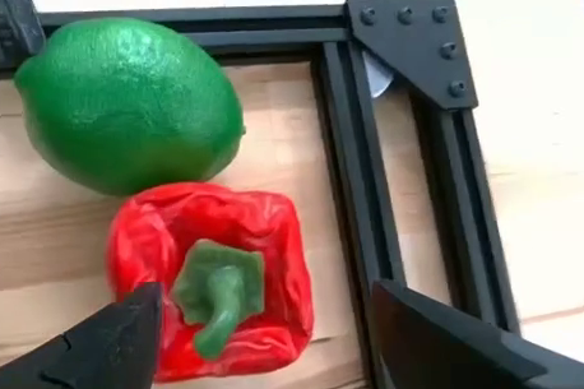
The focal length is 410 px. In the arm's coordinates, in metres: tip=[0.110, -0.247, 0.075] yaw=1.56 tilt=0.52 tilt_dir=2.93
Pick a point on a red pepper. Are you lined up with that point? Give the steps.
Red pepper: at (179, 213)
Spot straight below the gripper: (259, 294)
Offset right in the picture: about -0.026 m
Offset up in the picture: about 0.026 m
Picture right, in the arm's axes = (cos(yaw), sin(yaw)) = (cos(1.56), sin(1.56)) = (0.011, 1.000)
Picture up, in the arm's axes = (-sin(yaw), cos(yaw)) = (-1.000, 0.011)
Move = offset right * picture right + offset up * picture up = -0.026 * (0.011, 1.000) + 0.026 * (-1.000, 0.011) = (-0.026, -0.026) m
New position = tip + move = (0.110, -0.247) + (-0.026, -0.026) = (0.084, -0.273) m
Length of the move = sqrt((-0.026)^2 + (-0.026)^2) = 0.037 m
Lined up (within 0.02 m)? 0.037 >= 0.02, so no
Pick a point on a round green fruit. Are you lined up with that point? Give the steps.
Round green fruit: at (133, 112)
Spot straight below the gripper: (259, 294)
Offset right in the picture: about -0.043 m
Offset up in the picture: about 0.063 m
Picture right, in the arm's axes = (cos(yaw), sin(yaw)) = (cos(1.56), sin(1.56)) = (0.011, 1.000)
Picture up, in the arm's axes = (-sin(yaw), cos(yaw)) = (-1.000, 0.011)
Move = offset right * picture right + offset up * picture up = -0.043 * (0.011, 1.000) + 0.063 * (-1.000, 0.011) = (-0.063, -0.042) m
New position = tip + move = (0.110, -0.247) + (-0.063, -0.042) = (0.047, -0.289) m
Length of the move = sqrt((-0.063)^2 + (-0.042)^2) = 0.076 m
Lined up (within 0.02 m)? 0.076 >= 0.02, so no
